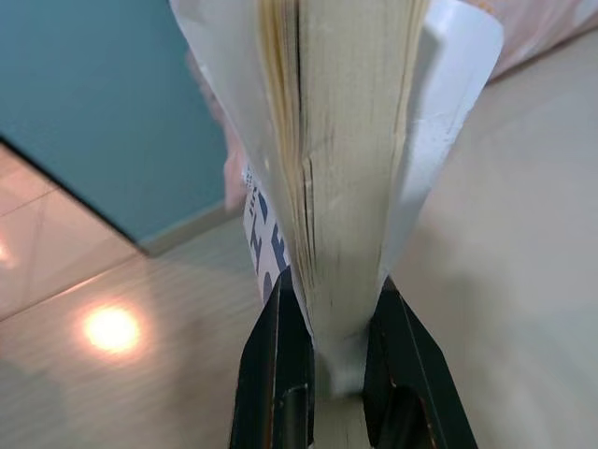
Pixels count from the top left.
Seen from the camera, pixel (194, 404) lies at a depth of 809 millimetres.
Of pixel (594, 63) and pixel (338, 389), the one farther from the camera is pixel (594, 63).
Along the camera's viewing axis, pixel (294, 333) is 70 millimetres out.
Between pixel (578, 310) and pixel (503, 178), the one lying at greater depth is pixel (503, 178).
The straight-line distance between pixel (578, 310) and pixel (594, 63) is 291 millimetres.
